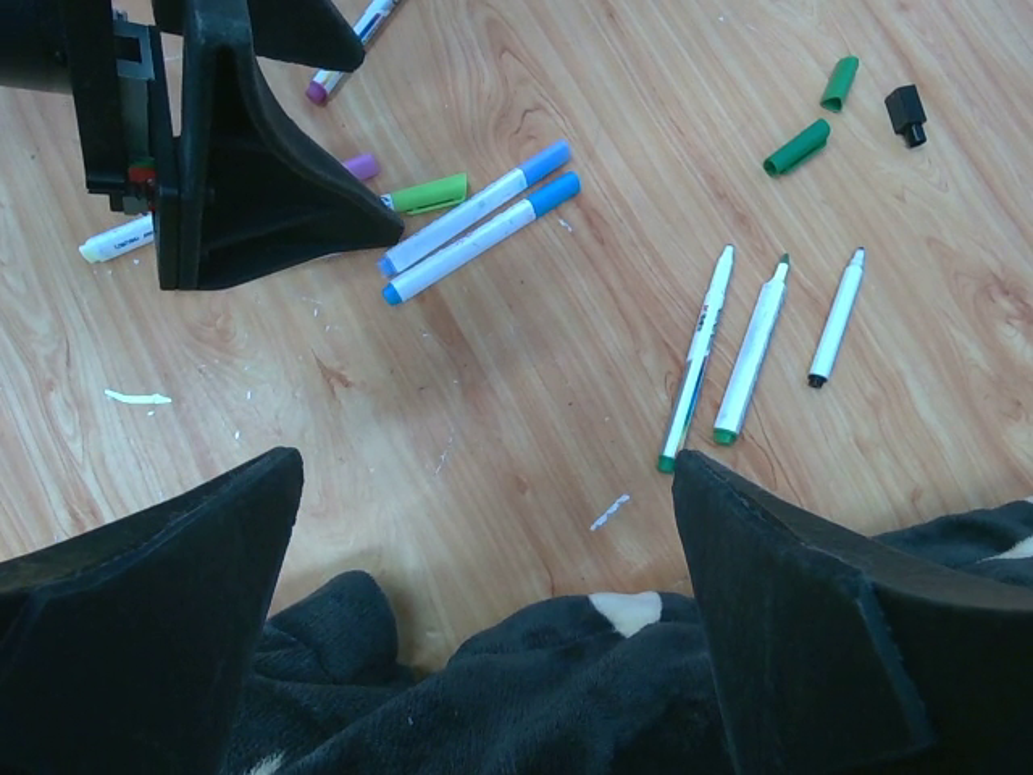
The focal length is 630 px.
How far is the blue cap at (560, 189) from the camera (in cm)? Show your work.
Physical size: about 2.9 cm
Edges: (533, 206), (579, 178)
Apparent size = sqrt((579 - 533)^2 + (206 - 178)^2) = 54 px
Depth = focal length * physical size / apparent size = 630 * 2.9 / 54 = 33.8 cm
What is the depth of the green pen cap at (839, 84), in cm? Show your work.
Physical size: about 3.2 cm
Edges: (830, 108), (850, 57)
Apparent size = sqrt((850 - 830)^2 + (108 - 57)^2) = 55 px
Depth = focal length * physical size / apparent size = 630 * 3.2 / 55 = 36.7 cm
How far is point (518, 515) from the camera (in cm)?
32.0
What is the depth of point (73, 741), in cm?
7.4
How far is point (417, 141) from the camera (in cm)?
35.0
